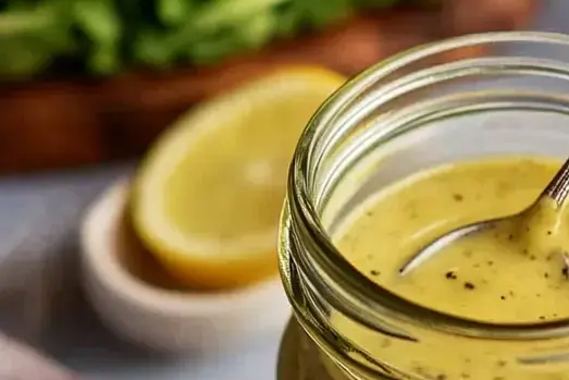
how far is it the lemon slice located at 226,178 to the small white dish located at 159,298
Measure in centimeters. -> Around 3.2 cm.
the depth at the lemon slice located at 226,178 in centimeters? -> Around 51.9 cm.
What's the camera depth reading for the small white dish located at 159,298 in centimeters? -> Around 50.2 cm.
